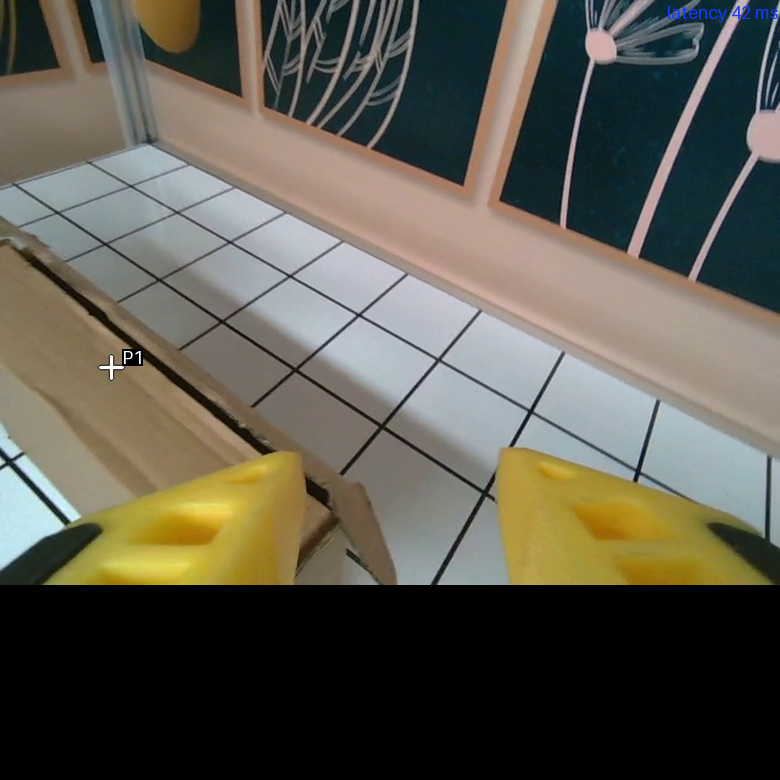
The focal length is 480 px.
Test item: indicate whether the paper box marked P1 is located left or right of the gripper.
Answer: left
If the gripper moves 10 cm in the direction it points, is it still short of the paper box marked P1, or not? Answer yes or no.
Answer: yes
